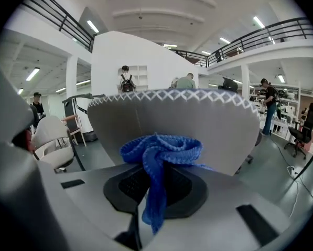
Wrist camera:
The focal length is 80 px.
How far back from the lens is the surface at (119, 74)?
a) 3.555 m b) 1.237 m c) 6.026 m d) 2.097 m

d) 2.097 m

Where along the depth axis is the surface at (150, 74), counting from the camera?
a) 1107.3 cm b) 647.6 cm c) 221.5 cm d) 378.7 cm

c) 221.5 cm

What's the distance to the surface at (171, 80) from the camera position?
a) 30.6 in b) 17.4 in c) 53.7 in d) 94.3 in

d) 94.3 in

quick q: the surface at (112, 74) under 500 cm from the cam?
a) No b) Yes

b) Yes

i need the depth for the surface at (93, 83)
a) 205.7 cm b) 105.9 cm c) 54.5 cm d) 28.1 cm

a) 205.7 cm

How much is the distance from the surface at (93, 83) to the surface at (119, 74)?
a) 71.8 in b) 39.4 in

b) 39.4 in

